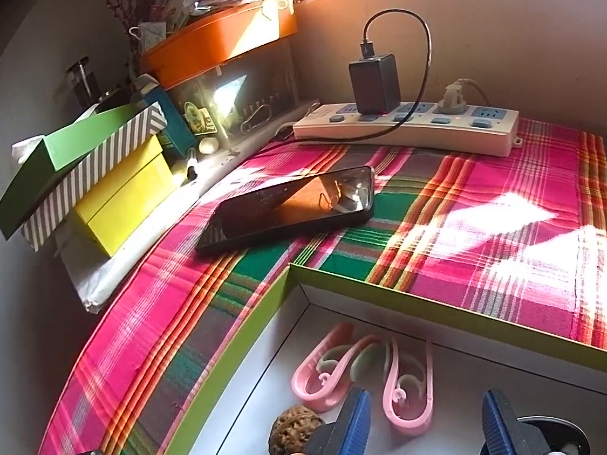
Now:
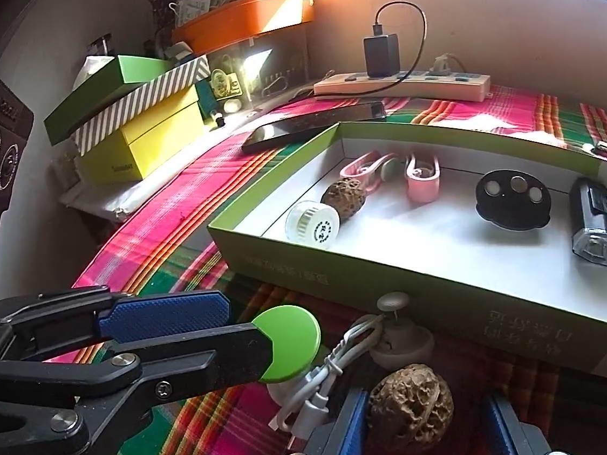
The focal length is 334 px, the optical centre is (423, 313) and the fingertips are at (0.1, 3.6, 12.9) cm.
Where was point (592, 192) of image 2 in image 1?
out of view
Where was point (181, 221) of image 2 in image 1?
[136, 373]
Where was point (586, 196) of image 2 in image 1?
out of view
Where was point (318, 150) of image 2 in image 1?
[269, 314]
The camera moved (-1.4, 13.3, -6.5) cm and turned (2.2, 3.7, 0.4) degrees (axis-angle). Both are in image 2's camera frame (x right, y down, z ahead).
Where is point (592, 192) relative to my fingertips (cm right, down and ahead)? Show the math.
Same point in image 1: out of view, so can't triangulate
Depth by eye ≈ 17.7 cm
Right of the camera ≈ 10.4 cm
Down from the camera ≈ -7.5 cm
From the fingertips = (right, down, depth) - fingertips = (10.4, -7.5, 17.7) - (0.1, 3.6, 12.9) = (10.3, -11.1, 4.8) cm
Between the fingers? no
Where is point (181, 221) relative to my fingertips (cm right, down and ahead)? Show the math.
Same point in image 1: (136, 373)
Lens distortion: too large to triangulate
Depth by eye ≈ 22.8 cm
Right of the camera ≈ -21.3 cm
Down from the camera ≈ -8.2 cm
From the fingertips = (right, down, depth) - fingertips = (-21.3, -8.2, 22.8) - (0.1, 3.6, 12.9) = (-21.4, -11.8, 9.9) cm
Between the fingers? no
